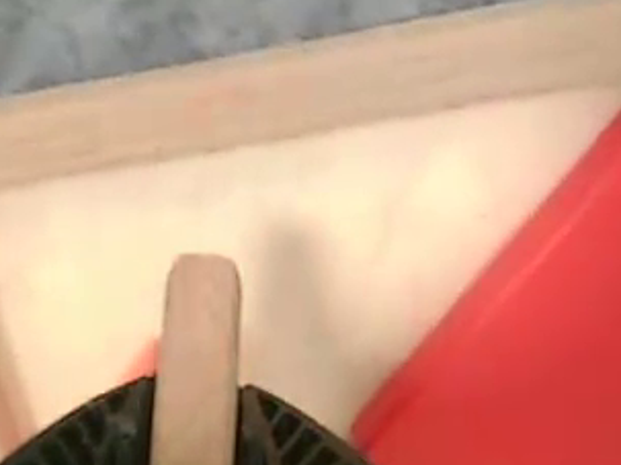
Measured in 3D, the distance from the square wooden tray at pixel (298, 78) to the large red triangle at pixel (564, 365) is 0.058 metres.
Measured in 3D, the distance from the surface at (509, 168) to the surface at (234, 431) is 0.052 metres.
Measured in 3D, the distance from the surface at (302, 357) to the surface at (398, 423) is 0.017 metres.
Measured in 3D, the distance from the surface at (238, 158) to the surface at (533, 357) is 0.051 metres.
